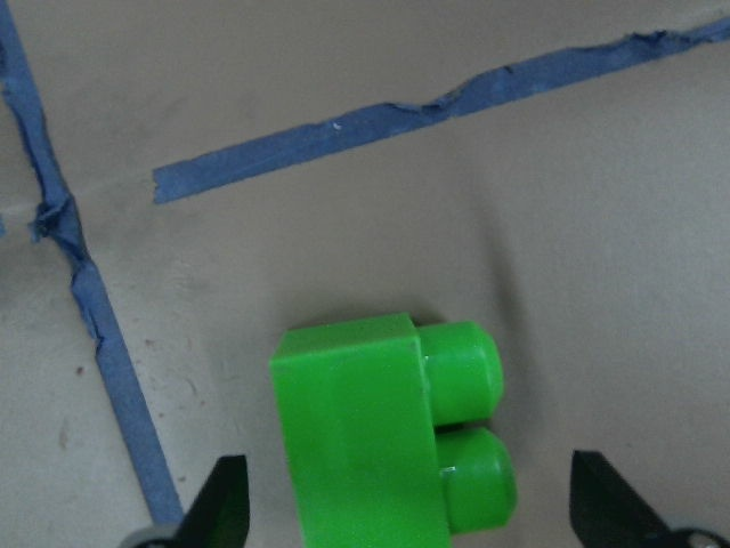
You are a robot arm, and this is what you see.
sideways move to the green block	left 1.2 cm
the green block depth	12.8 cm
